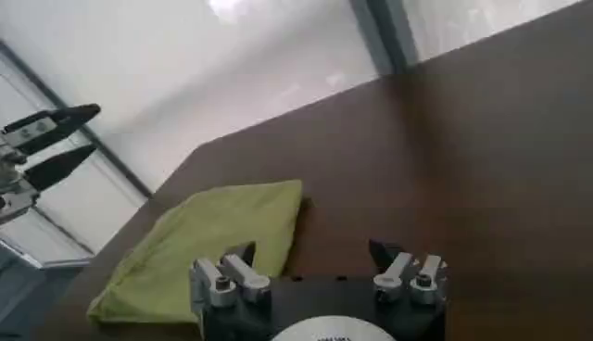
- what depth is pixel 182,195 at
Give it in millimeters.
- Around 659 millimeters.
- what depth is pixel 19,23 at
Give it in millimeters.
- Around 851 millimeters.
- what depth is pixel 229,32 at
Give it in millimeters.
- Around 759 millimeters.
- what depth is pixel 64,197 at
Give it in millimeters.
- Around 1290 millimeters.
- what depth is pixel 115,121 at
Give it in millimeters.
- Around 1005 millimeters.
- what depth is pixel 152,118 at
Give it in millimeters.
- Around 972 millimeters.
